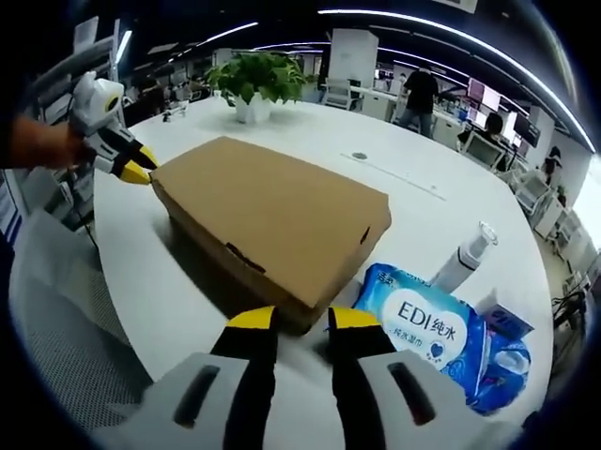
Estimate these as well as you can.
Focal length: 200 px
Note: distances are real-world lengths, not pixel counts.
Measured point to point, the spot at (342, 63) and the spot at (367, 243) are 231.6 in apart.
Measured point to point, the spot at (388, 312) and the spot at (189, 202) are 8.9 in apart.
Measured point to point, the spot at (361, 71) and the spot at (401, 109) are 113.2 in apart.
